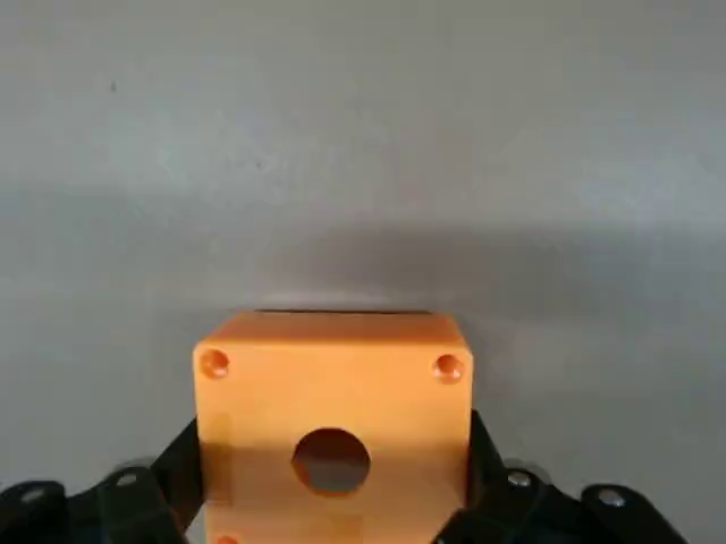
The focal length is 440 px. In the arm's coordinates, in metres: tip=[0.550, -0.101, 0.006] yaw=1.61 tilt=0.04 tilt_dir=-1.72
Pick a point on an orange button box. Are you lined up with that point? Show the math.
Orange button box: at (334, 422)
Spot straight below the gripper: (341, 420)
Error right in the image ≈ 0.003 m
Error up in the image ≈ 0.016 m
Image right, in the arm's axes = (cos(yaw), sin(yaw)) = (cos(1.61), sin(1.61)) = (-0.039, 0.999)
Image up, in the arm's axes = (-sin(yaw), cos(yaw)) = (-0.999, -0.039)
Move = error right × image right + error up × image up = 0.003 × (-0.039, 0.999) + 0.016 × (-0.999, -0.039) = (-0.016, 0.002) m
New position = tip + move = (0.550, -0.101) + (-0.016, 0.002) = (0.534, -0.099) m
Length of the move = √((-0.016)² + 0.002²) = 0.016 m
Lined up (within 0.02 m)? 0.016 < 0.02, so yes
